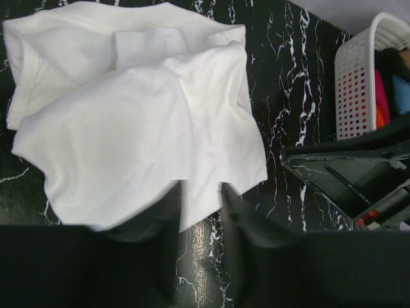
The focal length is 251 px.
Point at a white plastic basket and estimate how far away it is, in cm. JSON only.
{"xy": [355, 83], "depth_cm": 45.0}
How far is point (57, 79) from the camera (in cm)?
22.9
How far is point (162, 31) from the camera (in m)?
0.277
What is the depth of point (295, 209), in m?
0.431
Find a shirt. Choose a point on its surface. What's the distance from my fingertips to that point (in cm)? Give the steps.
Where the fingertips would meet: at (202, 188), depth ~ 14.9 cm
Shirt: at (147, 128), depth ~ 23.2 cm
Forward = object depth - fingertip depth = 23.2 - 14.9 = 8.3 cm
Right of the fingertips ~ -5.2 cm
Down from the fingertips ~ -4.5 cm
Distance = sqrt(forward**2 + right**2 + down**2) = sqrt(8.3**2 + (-5.2)**2 + (-4.5)**2) = 10.8 cm
